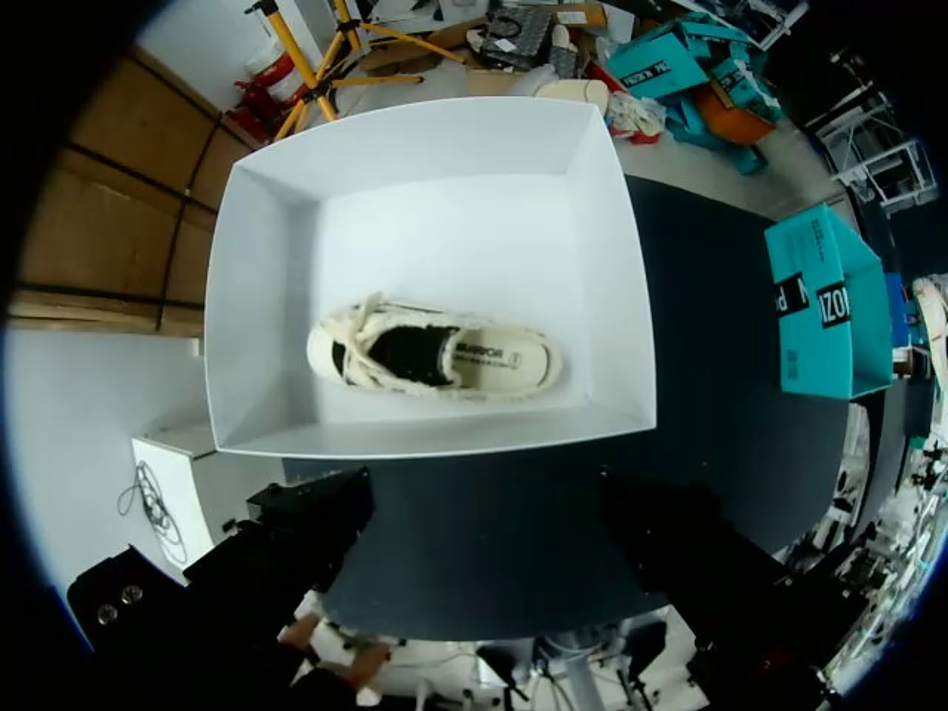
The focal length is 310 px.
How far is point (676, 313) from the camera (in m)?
0.347
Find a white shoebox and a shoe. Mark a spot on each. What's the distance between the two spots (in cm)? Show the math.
White shoebox: at (485, 206), depth ~ 34.0 cm
Shoe: at (376, 344), depth ~ 28.8 cm
Offset across the image ~ 19.8 cm
Depth offset = 34.0 - 28.8 = 5.2 cm
Total distance = sqrt(offset across the image**2 + depth offset**2) = sqrt(19.8**2 + 5.2**2) = 20.5 cm
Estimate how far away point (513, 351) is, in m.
0.315
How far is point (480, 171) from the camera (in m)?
0.330
